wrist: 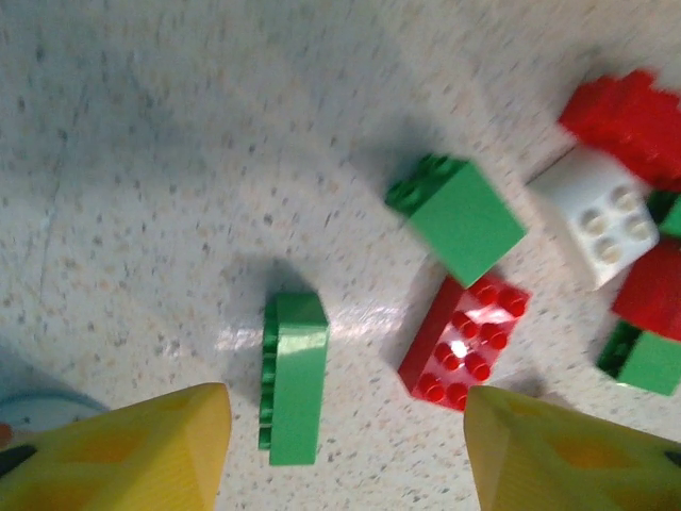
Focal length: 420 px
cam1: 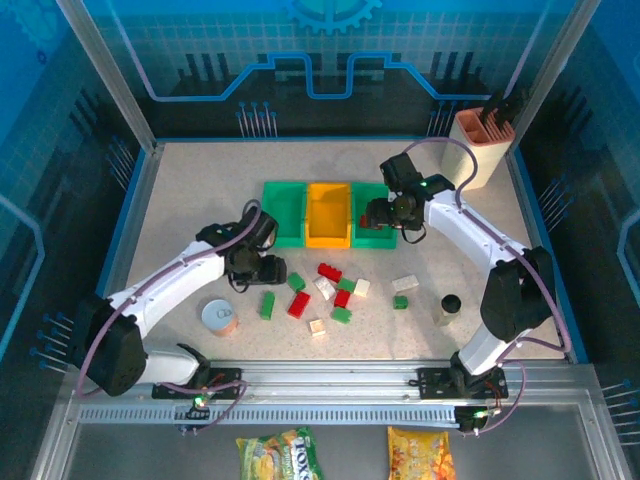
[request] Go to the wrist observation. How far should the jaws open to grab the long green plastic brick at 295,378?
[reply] 2.4 cm.
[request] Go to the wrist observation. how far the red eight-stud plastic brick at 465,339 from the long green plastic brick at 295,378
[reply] 7.6 cm.
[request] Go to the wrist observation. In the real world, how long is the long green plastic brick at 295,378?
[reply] 7.1 cm.
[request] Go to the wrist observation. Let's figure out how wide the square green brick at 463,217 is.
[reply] 3.2 cm.
